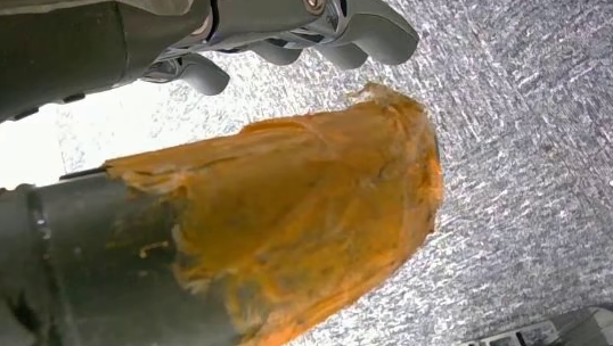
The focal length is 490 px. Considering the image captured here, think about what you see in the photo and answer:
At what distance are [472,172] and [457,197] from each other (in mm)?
41

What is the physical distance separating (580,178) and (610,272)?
11.2 centimetres

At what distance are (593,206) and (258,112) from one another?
0.59 m

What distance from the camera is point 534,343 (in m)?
0.61

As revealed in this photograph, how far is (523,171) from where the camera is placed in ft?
2.10

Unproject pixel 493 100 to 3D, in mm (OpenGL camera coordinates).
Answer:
(248, 96, -666)

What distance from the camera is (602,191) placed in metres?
0.58

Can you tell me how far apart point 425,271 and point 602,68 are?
34.5 cm

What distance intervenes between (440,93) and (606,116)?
21.2 centimetres

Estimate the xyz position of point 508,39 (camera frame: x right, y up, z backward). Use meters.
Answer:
(0.262, 0.174, -0.652)

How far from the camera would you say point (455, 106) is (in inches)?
27.70

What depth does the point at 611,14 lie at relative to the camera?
573mm

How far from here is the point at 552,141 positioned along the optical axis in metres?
0.62

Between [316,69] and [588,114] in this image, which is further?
[316,69]

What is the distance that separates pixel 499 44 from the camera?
0.66m

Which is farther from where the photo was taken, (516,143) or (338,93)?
(338,93)

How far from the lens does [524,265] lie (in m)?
0.64

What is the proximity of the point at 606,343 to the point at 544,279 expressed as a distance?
0.304 ft

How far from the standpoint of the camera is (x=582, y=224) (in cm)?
59.5

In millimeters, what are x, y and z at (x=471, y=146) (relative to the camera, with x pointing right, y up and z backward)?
(225, 37, -686)
